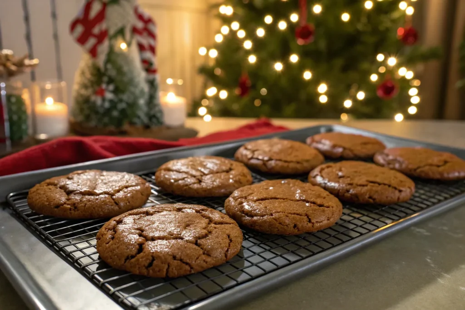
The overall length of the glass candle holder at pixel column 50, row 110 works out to 10.0 cm.
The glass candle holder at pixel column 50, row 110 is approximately 6.2 cm in width.
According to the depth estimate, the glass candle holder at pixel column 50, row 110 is 113.6 cm from the camera.
